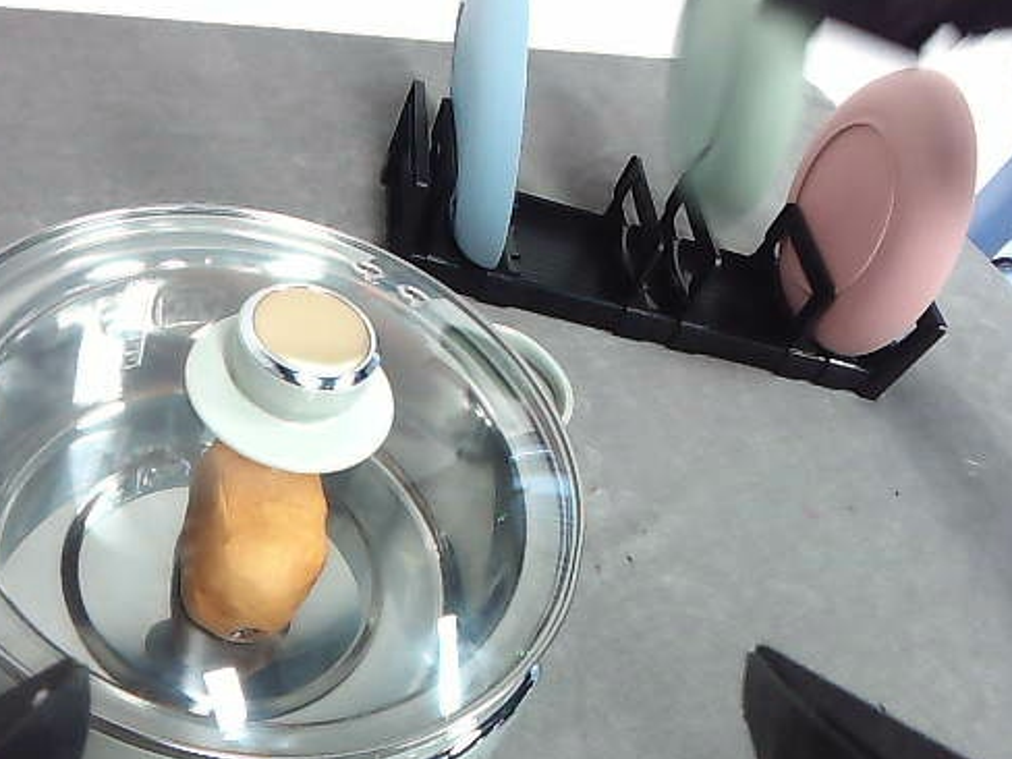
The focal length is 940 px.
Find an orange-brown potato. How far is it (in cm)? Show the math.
Pixel: (254, 544)
Endpoints: (183, 532), (325, 563)
Size in the image = sqrt((325 - 183)**2 + (563 - 532)**2) = 145 px
Physical size ~ 5.8 cm
Distance from the camera = focal length * physical size / size in the image = 940 * 5.8 / 145 = 37.6 cm
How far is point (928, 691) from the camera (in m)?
0.567
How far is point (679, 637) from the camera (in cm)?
52.8
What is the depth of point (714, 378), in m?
0.693
